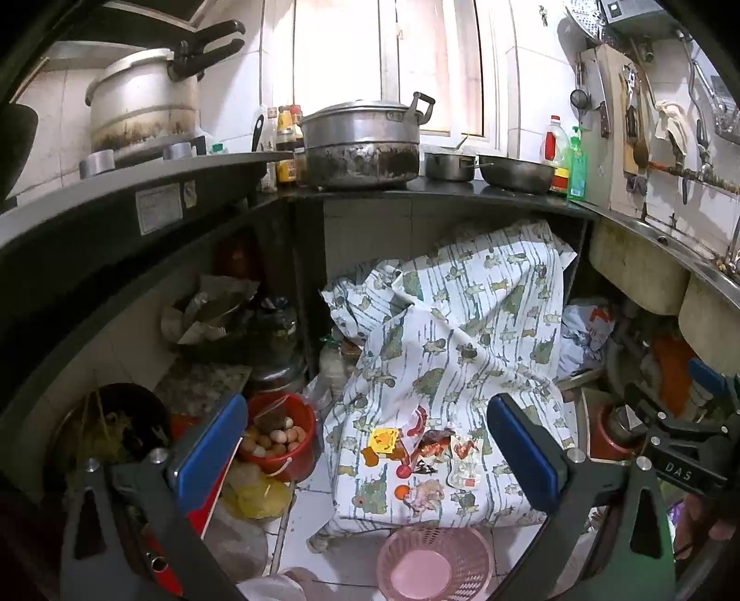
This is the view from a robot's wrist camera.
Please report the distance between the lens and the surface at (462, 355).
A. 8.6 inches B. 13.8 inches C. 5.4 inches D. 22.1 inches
D
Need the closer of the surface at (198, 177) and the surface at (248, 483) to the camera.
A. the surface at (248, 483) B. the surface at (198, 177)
B
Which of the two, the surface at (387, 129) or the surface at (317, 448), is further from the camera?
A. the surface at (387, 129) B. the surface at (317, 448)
B
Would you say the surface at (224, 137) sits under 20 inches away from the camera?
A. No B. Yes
A
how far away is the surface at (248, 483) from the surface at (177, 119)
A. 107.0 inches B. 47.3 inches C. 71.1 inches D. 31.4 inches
D
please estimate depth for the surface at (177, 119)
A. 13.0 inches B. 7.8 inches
A
